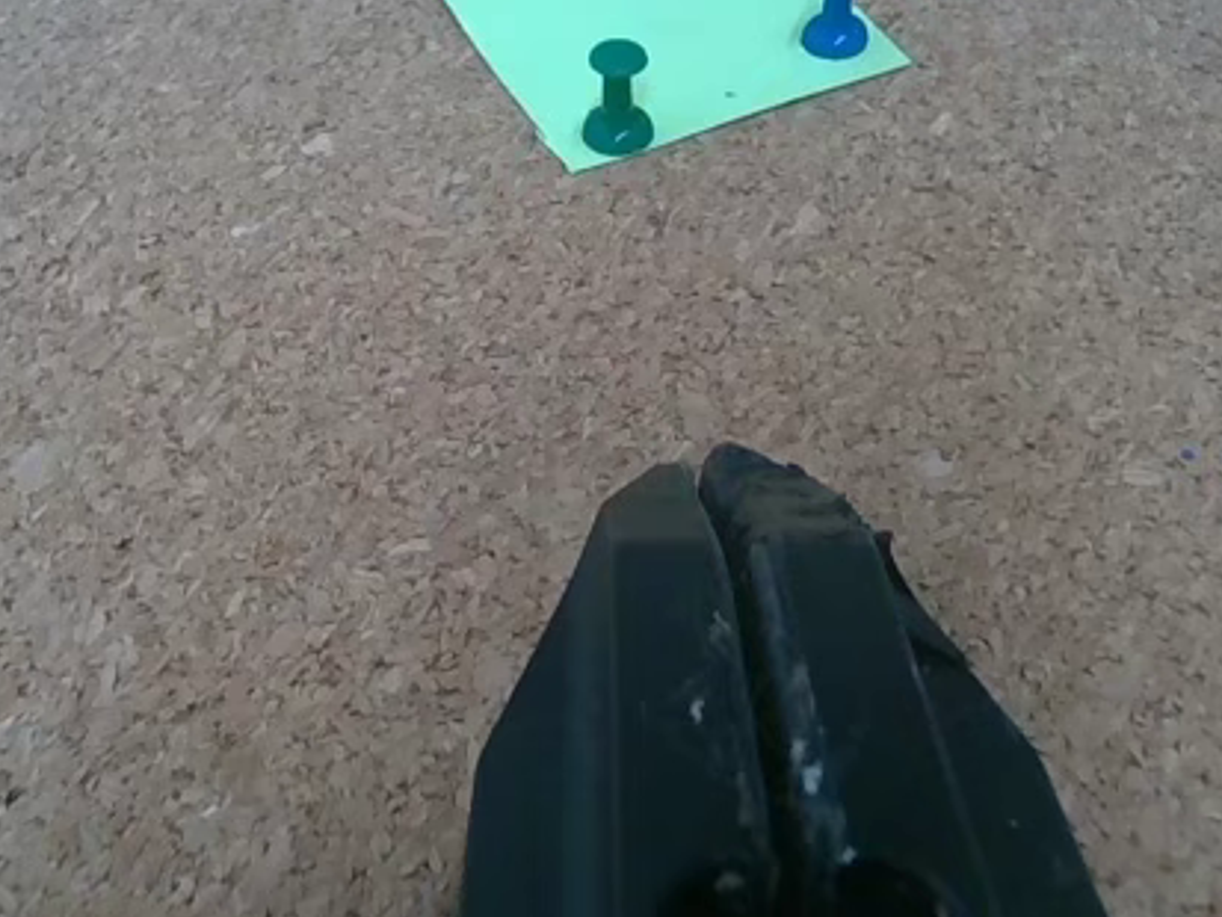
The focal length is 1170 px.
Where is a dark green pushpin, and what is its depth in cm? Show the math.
Pixel: (616, 96)
Opposite edges: (616, 39), (616, 155)
Size in pixels = 155 - 39 = 116 px
Physical size ≈ 1.4 cm
Depth = focal length × physical size / size in pixels = 1170 × 1.4 / 116 = 14.1 cm
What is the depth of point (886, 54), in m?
0.154
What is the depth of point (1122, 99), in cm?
14.6
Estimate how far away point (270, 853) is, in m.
0.091
